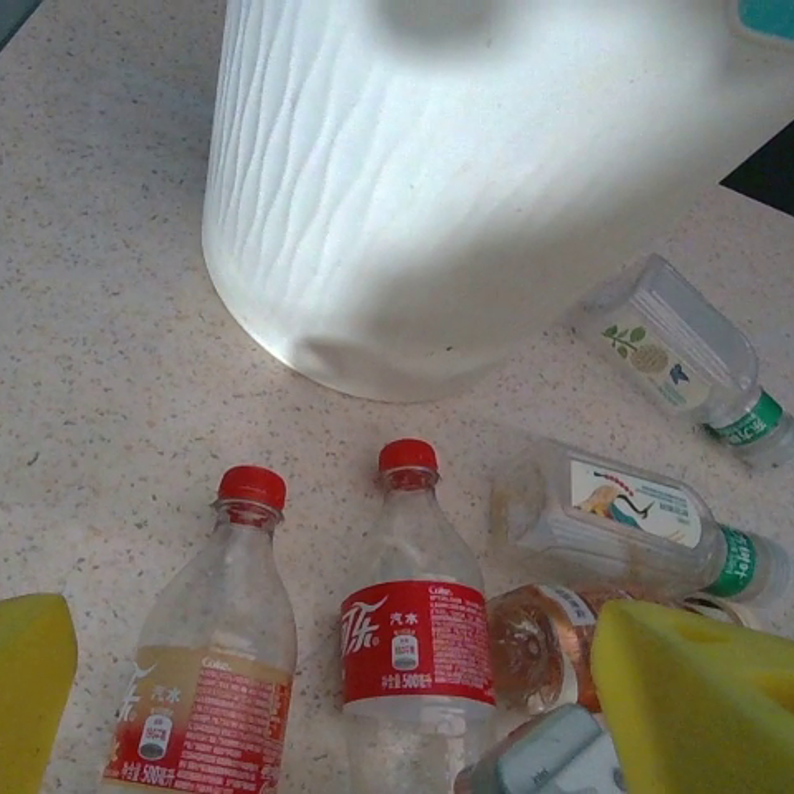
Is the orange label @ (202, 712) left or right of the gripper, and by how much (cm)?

Close to 4.3 centimetres to the left.

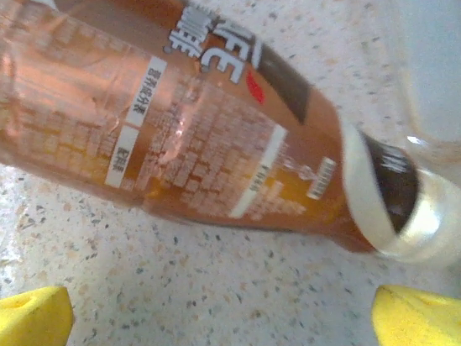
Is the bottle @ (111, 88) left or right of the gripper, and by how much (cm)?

Close to 2.2 centimetres to the left.

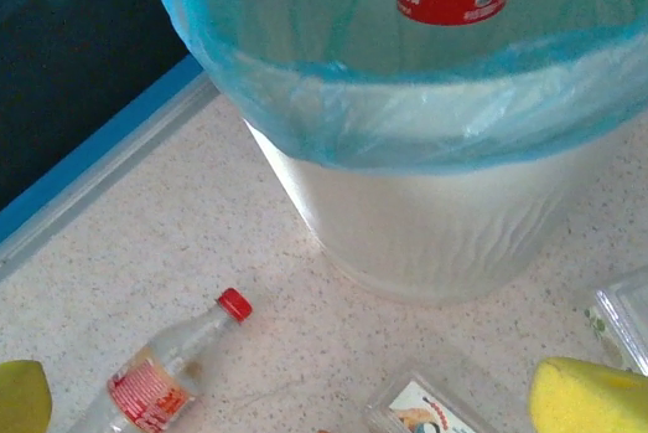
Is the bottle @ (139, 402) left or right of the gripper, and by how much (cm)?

Close to 11.1 centimetres to the left.

